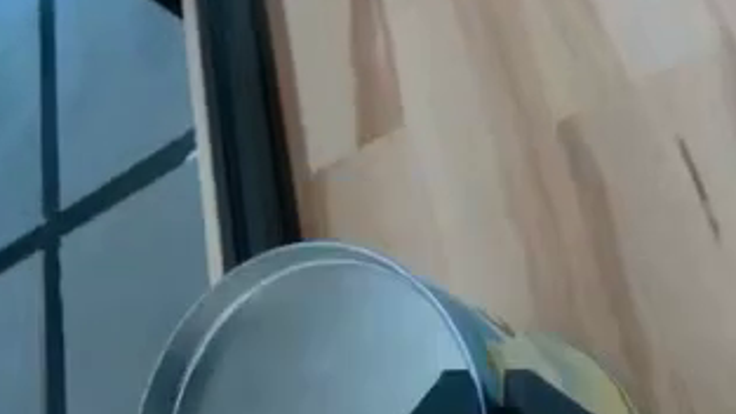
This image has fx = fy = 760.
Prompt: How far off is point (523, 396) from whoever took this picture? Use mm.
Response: 94

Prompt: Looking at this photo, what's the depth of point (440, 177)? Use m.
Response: 0.238

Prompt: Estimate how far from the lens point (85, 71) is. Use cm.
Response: 204.6

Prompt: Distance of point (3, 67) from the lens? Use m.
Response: 2.335

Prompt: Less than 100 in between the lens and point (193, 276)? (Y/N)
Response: Y

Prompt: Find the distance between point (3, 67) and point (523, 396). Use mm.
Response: 2523

